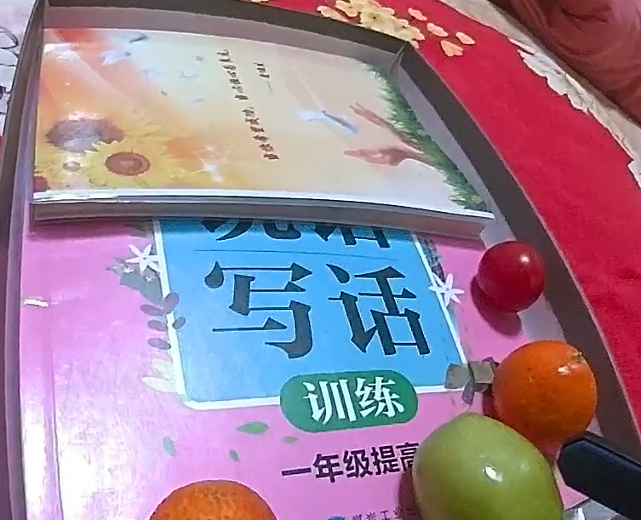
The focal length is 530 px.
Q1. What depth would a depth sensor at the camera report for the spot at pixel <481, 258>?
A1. 9.1 inches

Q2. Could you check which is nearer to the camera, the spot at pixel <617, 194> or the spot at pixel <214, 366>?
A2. the spot at pixel <214, 366>

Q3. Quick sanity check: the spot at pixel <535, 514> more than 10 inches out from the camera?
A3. no

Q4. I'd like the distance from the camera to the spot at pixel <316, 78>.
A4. 11.1 inches

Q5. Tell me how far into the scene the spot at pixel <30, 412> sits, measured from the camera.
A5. 4.9 inches

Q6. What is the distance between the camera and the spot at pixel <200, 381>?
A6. 5.9 inches

